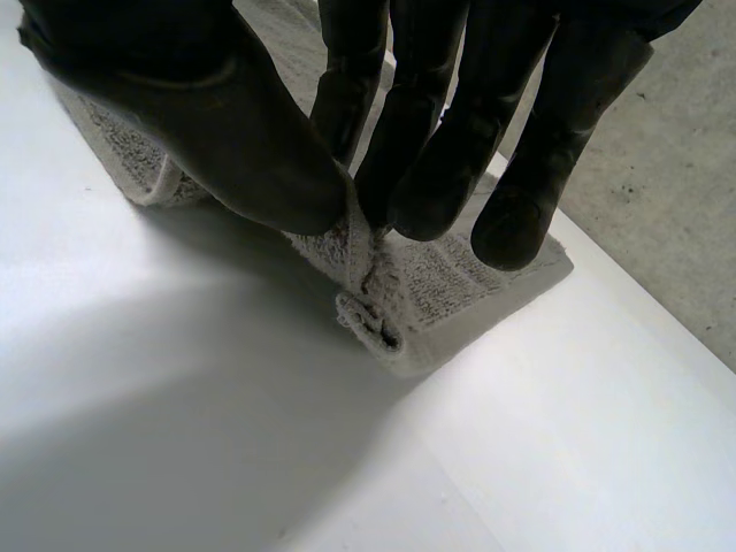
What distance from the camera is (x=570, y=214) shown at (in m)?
0.633

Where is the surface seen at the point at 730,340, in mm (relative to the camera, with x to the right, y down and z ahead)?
(446, 84, 545)

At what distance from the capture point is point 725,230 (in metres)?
0.534

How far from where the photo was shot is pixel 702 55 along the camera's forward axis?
0.524 meters

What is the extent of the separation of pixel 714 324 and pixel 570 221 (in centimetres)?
21.2

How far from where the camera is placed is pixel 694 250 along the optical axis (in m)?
0.555

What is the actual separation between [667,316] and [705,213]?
0.133 m

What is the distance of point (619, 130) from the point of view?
0.585 m

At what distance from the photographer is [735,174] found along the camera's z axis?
522 millimetres

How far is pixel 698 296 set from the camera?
1.832 ft

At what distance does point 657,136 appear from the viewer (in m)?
0.561

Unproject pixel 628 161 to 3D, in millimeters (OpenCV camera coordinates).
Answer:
(344, -144, 584)

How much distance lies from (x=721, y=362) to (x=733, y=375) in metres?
0.017

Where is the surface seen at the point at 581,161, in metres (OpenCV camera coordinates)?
(0.297, -0.151, 0.616)

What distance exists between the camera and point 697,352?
0.521 m

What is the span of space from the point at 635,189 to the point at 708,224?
0.092 m
